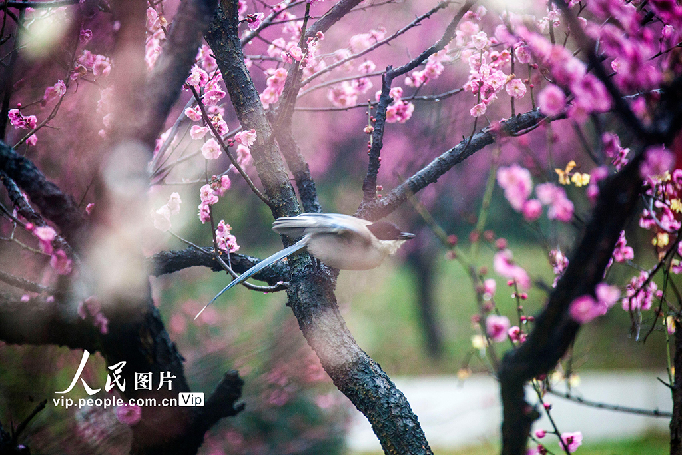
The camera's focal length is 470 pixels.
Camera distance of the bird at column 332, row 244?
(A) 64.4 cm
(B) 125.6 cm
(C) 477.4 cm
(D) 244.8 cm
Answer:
(A)
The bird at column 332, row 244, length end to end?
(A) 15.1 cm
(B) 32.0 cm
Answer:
(B)
